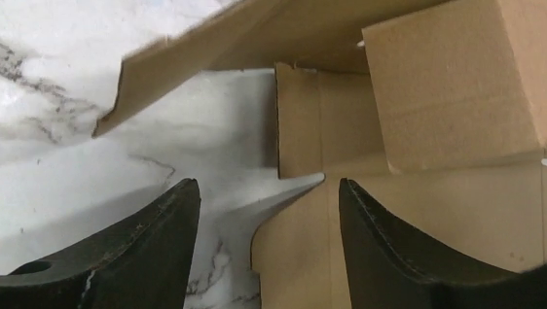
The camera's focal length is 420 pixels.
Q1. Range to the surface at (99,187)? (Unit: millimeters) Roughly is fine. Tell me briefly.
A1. About 152 mm.

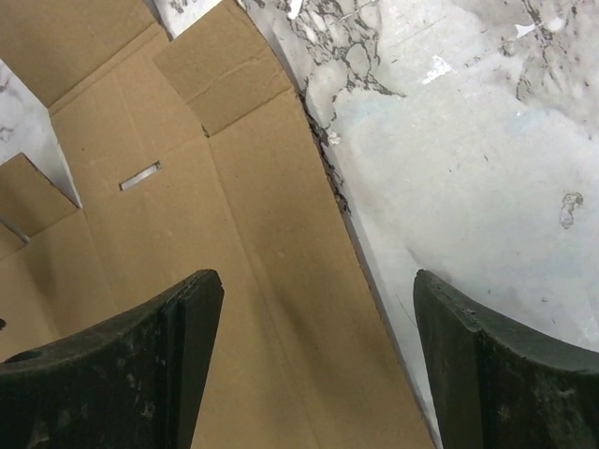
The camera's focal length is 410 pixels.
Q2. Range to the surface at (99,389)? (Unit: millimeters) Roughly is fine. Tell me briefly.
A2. About 74 mm.

